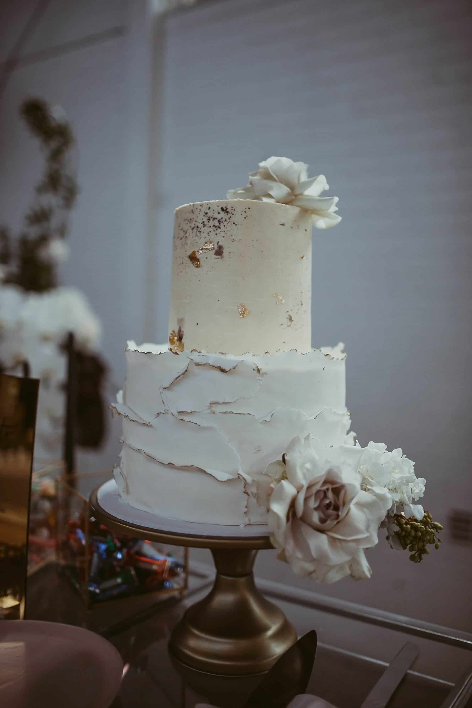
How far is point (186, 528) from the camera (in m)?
0.777
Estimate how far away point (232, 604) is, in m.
0.859
